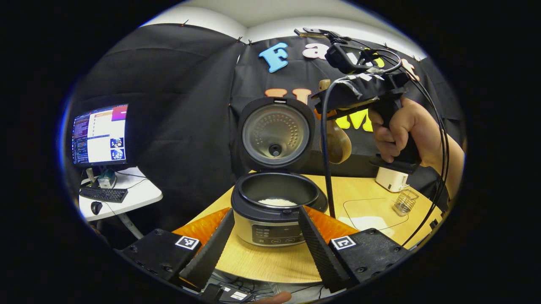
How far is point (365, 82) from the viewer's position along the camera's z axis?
0.13 m

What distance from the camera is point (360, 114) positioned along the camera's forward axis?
0.62 metres

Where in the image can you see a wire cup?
(403, 202)

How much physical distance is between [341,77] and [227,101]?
0.83 meters

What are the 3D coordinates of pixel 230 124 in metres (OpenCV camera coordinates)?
(-0.290, -0.239, 0.934)

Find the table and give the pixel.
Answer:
(270, 261)

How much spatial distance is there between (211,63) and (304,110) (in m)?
0.90

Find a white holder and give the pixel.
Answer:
[391, 179]

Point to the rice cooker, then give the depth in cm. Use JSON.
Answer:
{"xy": [270, 223], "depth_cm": 18.5}

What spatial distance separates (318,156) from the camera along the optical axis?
2.550ft

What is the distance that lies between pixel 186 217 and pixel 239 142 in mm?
935

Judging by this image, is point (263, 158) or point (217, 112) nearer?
point (263, 158)

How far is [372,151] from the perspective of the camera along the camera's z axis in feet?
2.09

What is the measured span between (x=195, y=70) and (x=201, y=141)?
59.0 cm

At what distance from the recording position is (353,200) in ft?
1.43

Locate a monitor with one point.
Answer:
(99, 135)

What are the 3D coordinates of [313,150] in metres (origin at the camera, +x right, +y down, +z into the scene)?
(0.264, -0.020, 0.779)

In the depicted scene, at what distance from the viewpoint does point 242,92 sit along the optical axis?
87.4 centimetres

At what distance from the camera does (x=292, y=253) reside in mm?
216

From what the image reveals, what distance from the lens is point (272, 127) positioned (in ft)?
1.19

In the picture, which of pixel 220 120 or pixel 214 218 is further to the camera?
pixel 220 120
